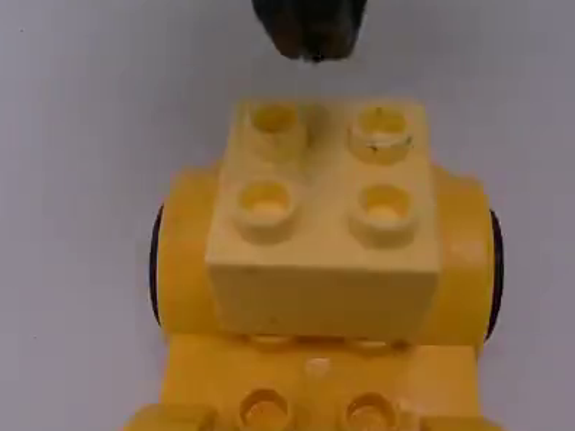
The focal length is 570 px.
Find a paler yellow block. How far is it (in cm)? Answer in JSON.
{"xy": [321, 215], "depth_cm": 8.4}
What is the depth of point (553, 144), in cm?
14.1
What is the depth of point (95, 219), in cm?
13.0
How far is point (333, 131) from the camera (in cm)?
9.2
